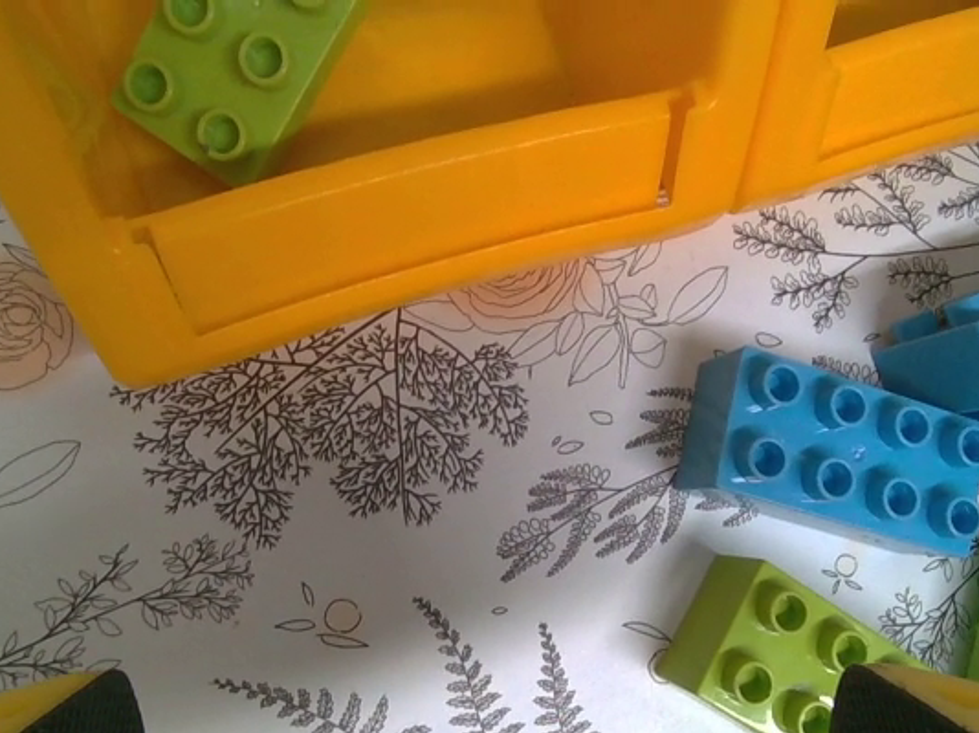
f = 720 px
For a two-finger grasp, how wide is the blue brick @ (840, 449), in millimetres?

Around 32 millimetres.

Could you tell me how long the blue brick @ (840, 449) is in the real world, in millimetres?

Around 65 millimetres.

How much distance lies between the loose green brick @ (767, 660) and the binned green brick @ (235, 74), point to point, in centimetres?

Around 15.7 centimetres.

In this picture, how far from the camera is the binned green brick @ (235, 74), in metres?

Around 0.136 metres.

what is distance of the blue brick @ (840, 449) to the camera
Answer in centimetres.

Around 15.3 centimetres.

